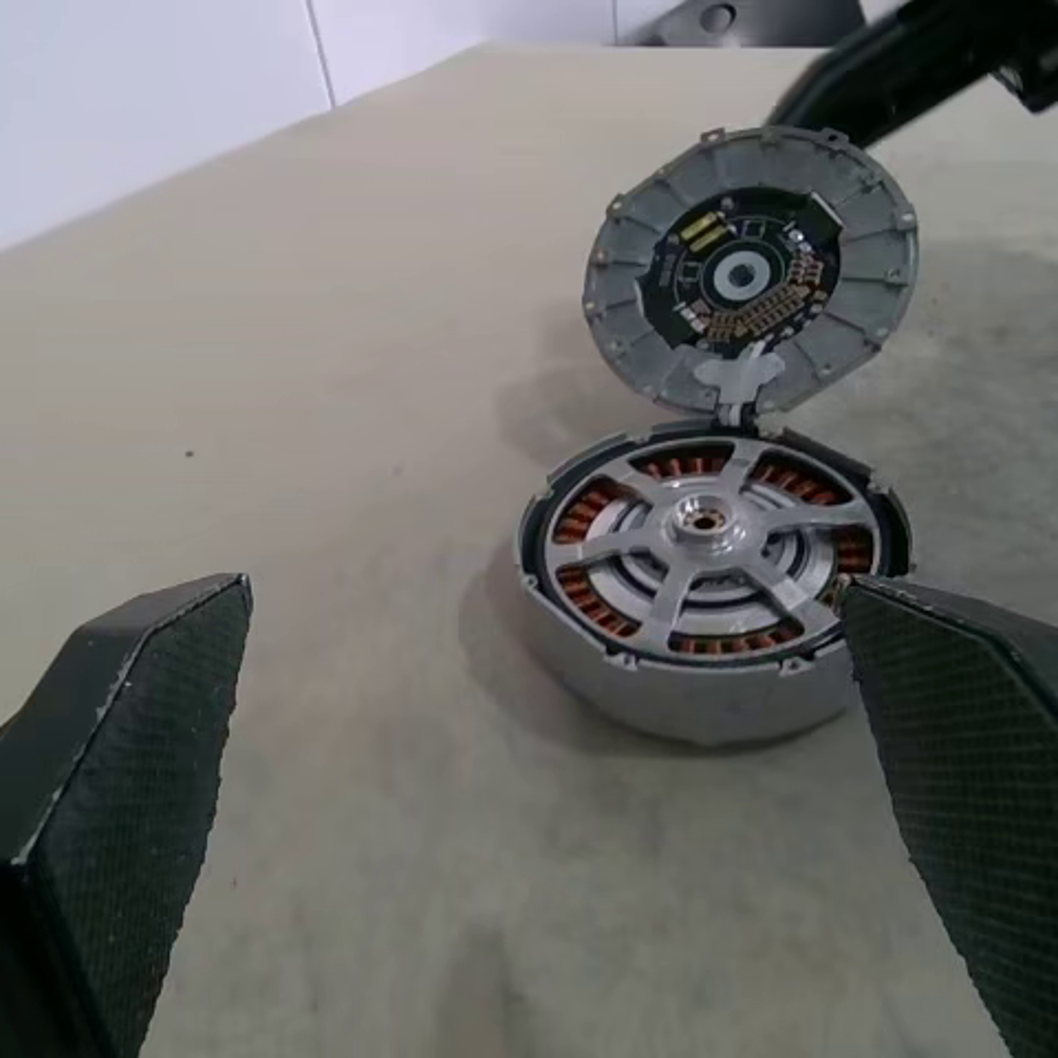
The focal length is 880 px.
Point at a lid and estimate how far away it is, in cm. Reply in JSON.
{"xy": [750, 274], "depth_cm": 22.5}
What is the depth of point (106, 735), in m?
0.066
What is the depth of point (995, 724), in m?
0.072
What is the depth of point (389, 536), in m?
0.259
